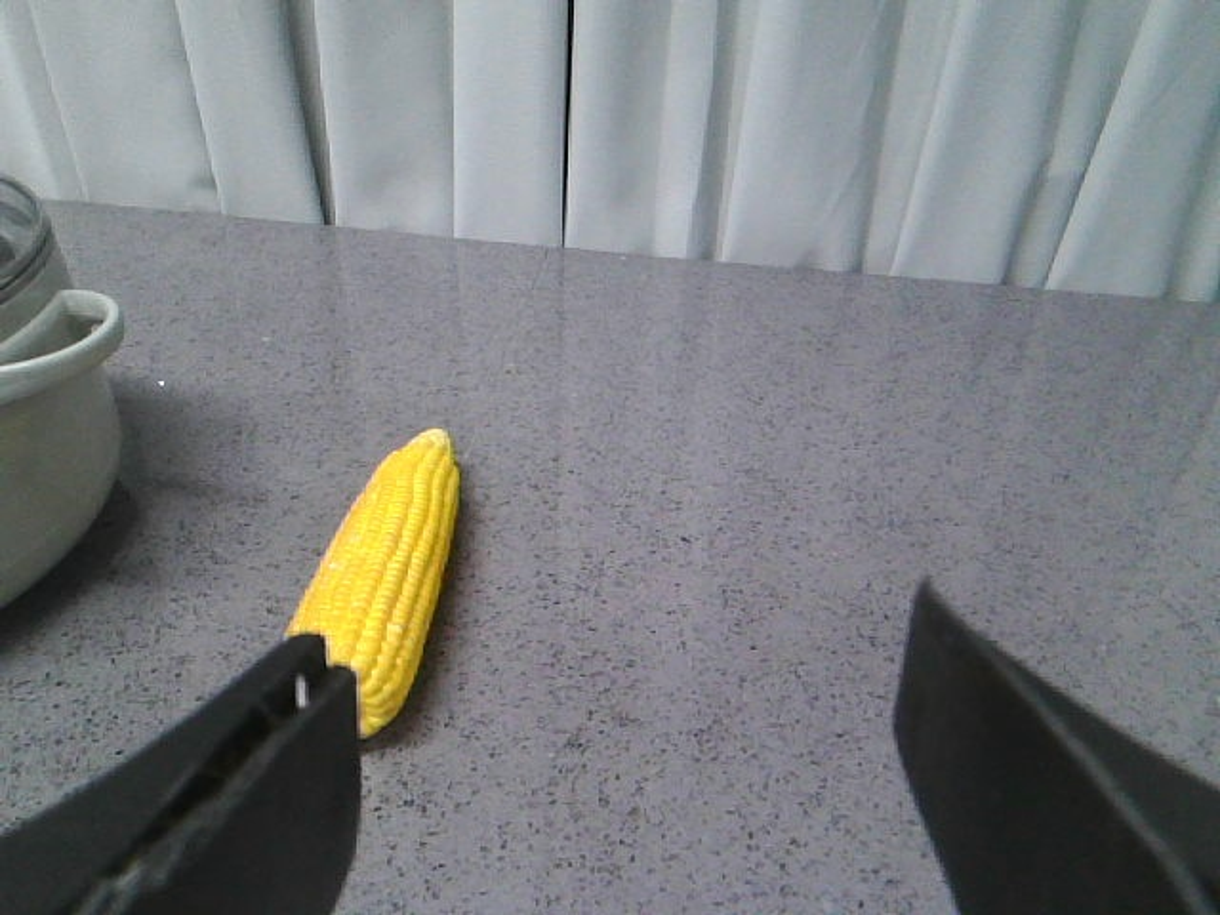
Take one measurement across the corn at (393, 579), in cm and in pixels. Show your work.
Physical size ≈ 5.0 cm
Edges: (326, 549), (439, 601)
Apparent size = sqrt((439 - 326)^2 + (601 - 549)^2) = 124 px
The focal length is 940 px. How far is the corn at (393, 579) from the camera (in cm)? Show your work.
Distance from the camera = focal length * physical size / apparent size = 940 * 5.0 / 124 = 37.9 cm
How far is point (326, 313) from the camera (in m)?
0.652
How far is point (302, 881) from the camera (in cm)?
10.0
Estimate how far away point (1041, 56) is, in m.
0.660
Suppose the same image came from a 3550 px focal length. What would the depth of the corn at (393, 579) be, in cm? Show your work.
Distance from the camera = focal length * physical size / apparent size = 3550 * 5.0 / 124 = 143.1 cm
